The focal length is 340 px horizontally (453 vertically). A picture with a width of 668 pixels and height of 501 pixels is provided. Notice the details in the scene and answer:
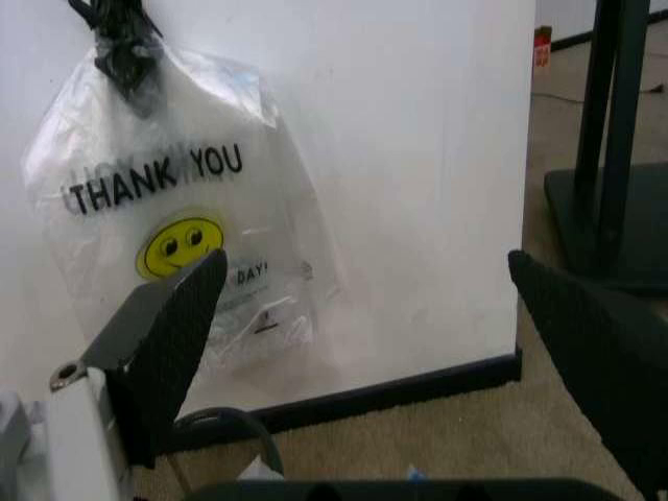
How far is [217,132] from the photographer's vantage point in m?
0.438

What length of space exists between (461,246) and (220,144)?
39.1 centimetres

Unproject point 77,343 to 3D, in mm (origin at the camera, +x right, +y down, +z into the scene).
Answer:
(-451, 122, 601)

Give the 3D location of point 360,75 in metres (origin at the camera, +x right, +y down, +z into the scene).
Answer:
(0.042, -0.182, 0.462)

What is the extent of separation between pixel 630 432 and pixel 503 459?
589 mm

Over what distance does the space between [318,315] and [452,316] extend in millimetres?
244

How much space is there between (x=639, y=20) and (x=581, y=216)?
0.358 m

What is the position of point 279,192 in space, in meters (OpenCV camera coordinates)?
(-0.070, -0.063, 0.471)

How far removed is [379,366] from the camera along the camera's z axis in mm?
643

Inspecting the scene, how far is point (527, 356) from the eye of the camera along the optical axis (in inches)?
26.83

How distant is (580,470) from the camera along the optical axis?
53.1 centimetres

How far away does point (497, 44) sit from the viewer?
45.0cm

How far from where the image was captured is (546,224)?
942 mm

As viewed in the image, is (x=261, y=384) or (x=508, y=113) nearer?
(x=508, y=113)

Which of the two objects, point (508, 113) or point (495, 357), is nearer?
point (508, 113)

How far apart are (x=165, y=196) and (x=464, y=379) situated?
0.572 metres

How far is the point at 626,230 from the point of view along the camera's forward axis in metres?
0.808

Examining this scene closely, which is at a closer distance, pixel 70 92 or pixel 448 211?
pixel 70 92

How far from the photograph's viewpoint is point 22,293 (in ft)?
1.861

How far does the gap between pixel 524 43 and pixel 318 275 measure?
0.373 metres

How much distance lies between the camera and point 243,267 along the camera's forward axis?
0.505 meters
